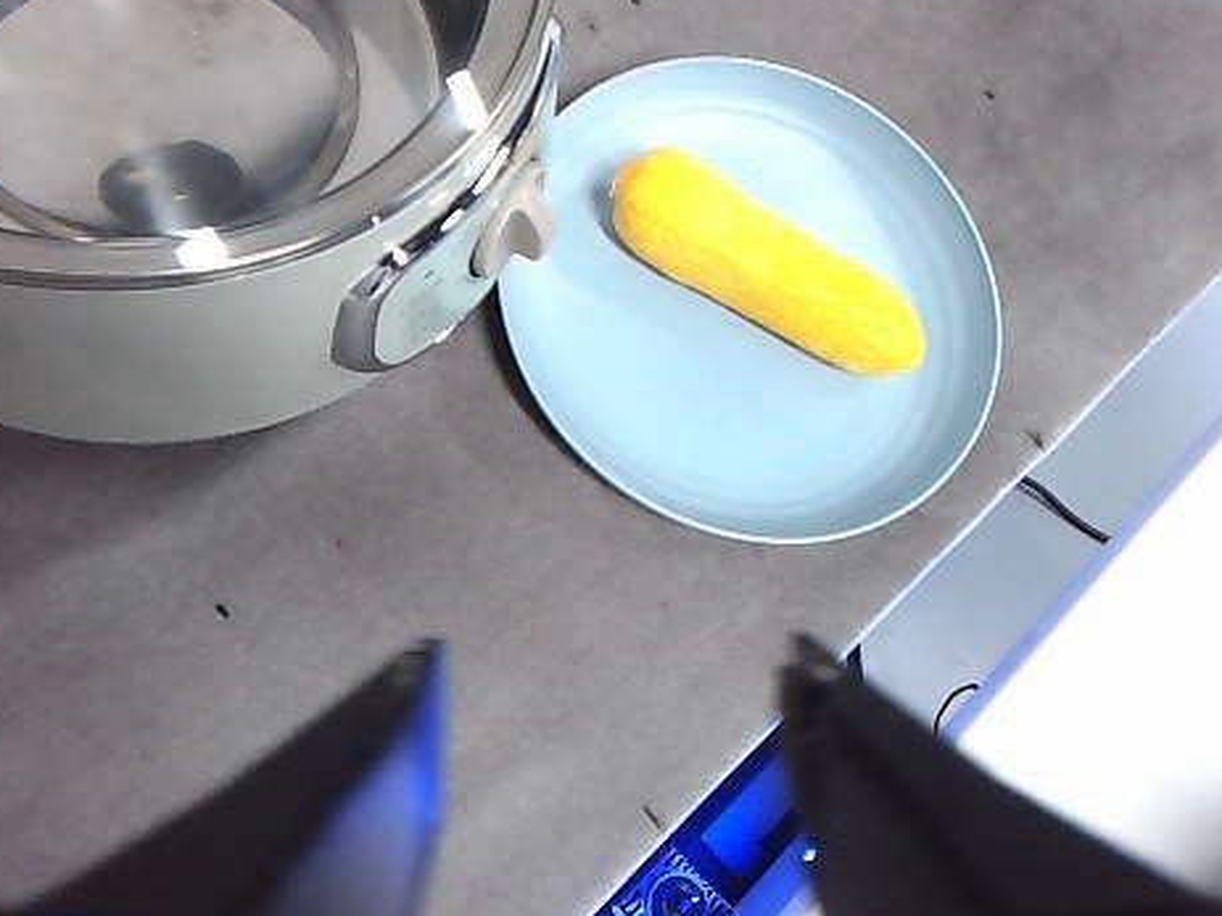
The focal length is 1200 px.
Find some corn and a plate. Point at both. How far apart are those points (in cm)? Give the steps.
Corn: pixel (684, 220), depth ~ 44.5 cm
Plate: pixel (713, 421), depth ~ 44.8 cm
Offset in the image plane ~ 7.5 cm
Depth offset = 44.8 - 44.5 = 0.3 cm
Straight-line distance = sqrt(offset in the image plane**2 + depth offset**2) = sqrt(7.5**2 + 0.3**2) = 7.5 cm
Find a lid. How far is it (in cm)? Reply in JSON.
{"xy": [46, 83], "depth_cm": 38.0}
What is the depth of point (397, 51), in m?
0.42
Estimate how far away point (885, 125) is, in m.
0.49
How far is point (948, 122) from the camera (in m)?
0.52
